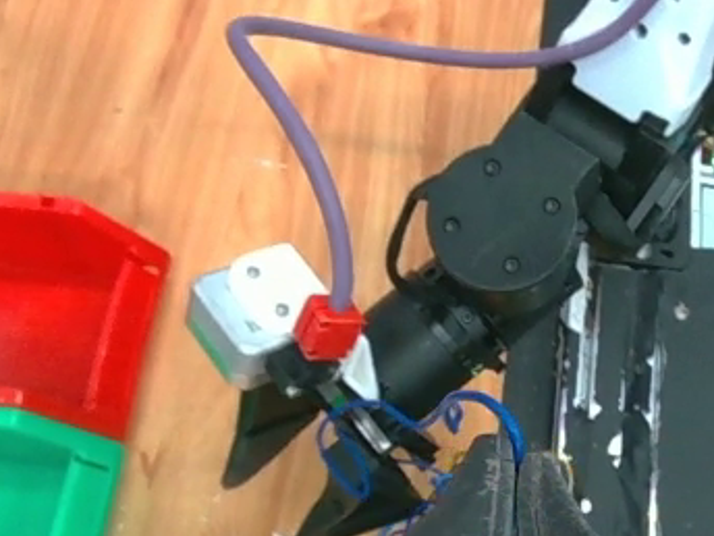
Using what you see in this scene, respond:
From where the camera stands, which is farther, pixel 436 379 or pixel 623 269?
pixel 623 269

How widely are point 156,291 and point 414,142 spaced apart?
0.668 feet

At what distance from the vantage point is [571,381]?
56.6 centimetres

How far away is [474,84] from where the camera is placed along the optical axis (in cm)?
66.2

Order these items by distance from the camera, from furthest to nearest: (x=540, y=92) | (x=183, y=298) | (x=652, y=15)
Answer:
(x=183, y=298)
(x=540, y=92)
(x=652, y=15)

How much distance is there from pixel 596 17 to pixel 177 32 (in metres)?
0.39

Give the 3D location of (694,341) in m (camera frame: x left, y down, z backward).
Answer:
(-0.225, 0.048, -0.571)

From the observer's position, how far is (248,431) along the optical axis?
45.7 centimetres

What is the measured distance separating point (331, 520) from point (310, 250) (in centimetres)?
23.0

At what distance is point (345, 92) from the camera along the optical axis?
66.0 centimetres

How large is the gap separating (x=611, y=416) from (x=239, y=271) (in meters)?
0.30

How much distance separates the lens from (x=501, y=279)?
32.9cm

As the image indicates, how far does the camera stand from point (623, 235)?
39.9 centimetres

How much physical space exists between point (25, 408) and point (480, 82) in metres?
0.38

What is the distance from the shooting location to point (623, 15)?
356 millimetres

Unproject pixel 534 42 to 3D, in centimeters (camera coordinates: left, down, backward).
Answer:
(-13.5, -16.9, -68.1)

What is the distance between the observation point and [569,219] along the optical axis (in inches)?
13.02

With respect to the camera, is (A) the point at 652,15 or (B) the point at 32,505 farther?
(B) the point at 32,505

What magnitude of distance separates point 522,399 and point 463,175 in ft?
0.86

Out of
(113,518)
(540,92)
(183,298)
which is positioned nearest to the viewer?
(540,92)

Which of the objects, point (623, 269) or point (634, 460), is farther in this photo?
point (623, 269)

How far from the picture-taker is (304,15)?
690mm

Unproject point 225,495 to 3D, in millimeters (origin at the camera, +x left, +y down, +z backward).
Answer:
(76, 134, -539)
